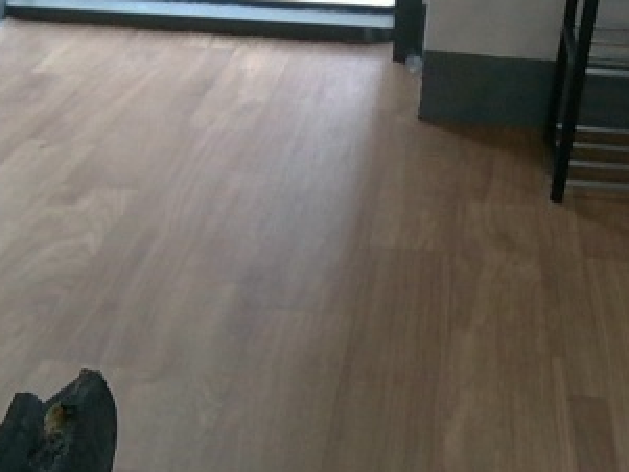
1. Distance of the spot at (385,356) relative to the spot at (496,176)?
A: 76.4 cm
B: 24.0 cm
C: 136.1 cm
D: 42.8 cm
D
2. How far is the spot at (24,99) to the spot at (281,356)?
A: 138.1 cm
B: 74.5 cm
B
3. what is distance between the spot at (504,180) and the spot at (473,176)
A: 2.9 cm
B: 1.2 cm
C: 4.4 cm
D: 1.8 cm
C
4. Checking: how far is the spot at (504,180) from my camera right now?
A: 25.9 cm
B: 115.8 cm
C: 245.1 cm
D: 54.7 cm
B
